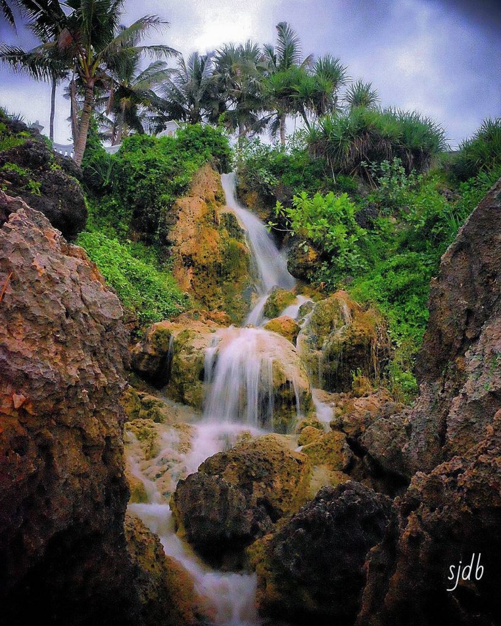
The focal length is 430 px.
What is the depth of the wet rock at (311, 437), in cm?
618.4
